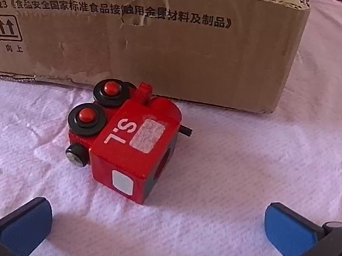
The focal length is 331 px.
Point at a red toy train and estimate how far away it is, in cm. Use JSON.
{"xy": [126, 133], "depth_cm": 14.9}
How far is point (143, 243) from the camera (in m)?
0.143
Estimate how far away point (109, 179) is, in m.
0.152
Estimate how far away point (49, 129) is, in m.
0.184
